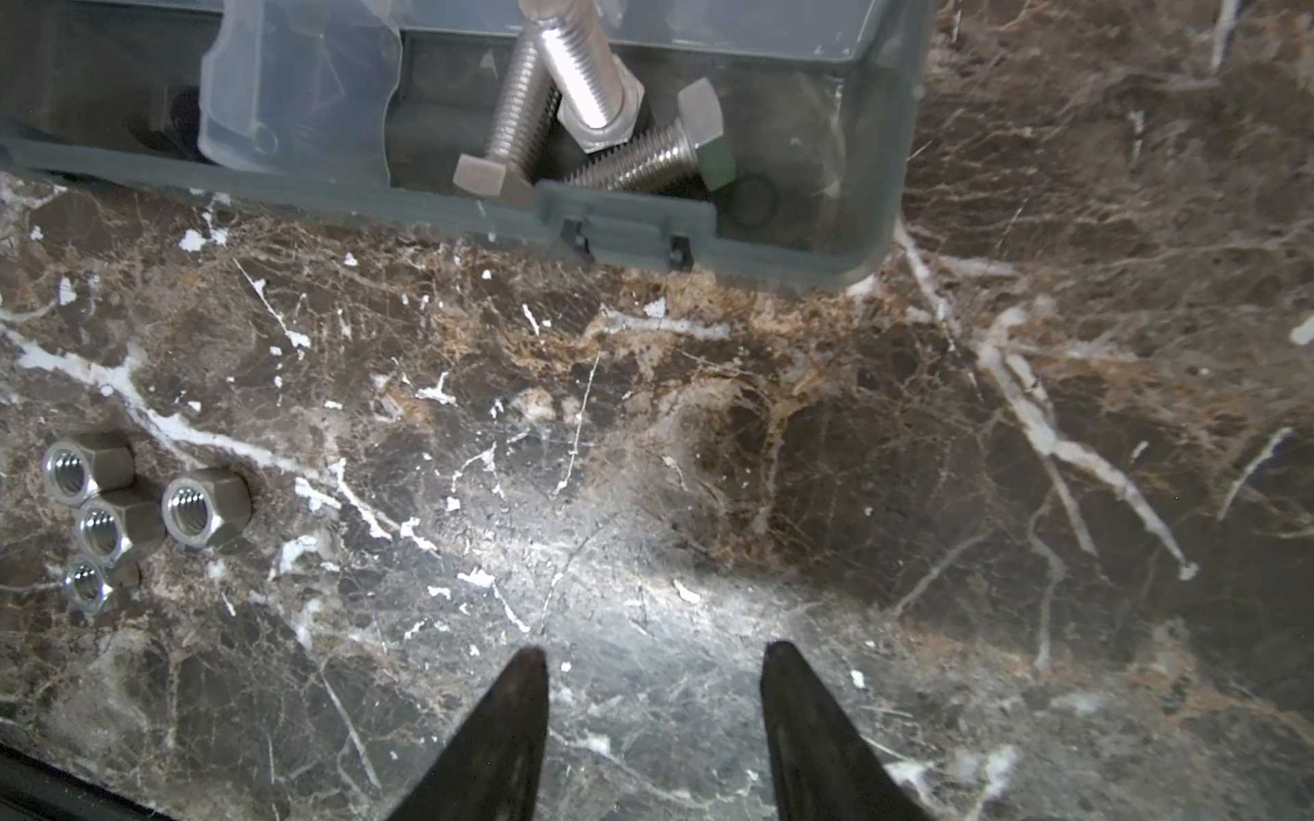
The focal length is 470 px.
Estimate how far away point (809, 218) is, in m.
0.137
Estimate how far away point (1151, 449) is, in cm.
12.8
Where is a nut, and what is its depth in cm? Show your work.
Location: (207, 497)
Opposite edges: (200, 469), (213, 545)
Span in pixels = √((213 - 200)² + (545 - 469)²) = 77 px
Real span ≈ 2.6 cm
Depth = focal length · real span / span in pixels = 470 · 2.6 / 77 = 15.9 cm
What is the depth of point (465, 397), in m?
0.159
